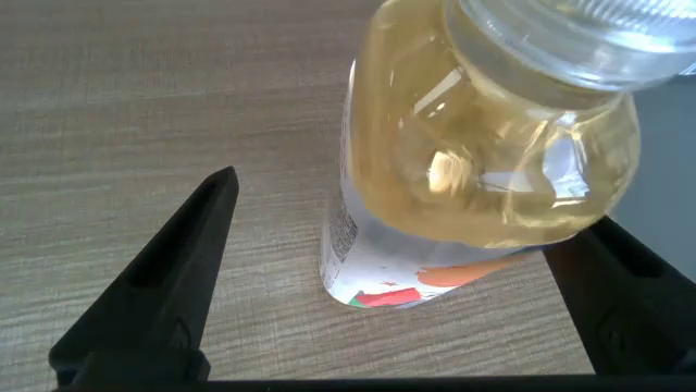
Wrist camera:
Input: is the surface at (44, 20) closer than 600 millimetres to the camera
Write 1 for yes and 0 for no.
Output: 1
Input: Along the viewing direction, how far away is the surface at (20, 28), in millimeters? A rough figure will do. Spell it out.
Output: two hundred forty-four millimetres
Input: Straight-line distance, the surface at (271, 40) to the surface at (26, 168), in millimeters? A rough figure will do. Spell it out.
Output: one hundred seventy-nine millimetres
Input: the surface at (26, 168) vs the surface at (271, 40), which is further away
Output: the surface at (271, 40)
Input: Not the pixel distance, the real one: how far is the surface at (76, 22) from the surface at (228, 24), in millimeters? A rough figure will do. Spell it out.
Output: one hundred six millimetres
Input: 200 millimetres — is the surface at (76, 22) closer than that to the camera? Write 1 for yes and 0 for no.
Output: 0
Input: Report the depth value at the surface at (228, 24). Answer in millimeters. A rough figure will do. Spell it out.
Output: two hundred seventy-six millimetres
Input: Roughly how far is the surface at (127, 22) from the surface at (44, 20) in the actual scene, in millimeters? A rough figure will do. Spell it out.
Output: fifty-four millimetres
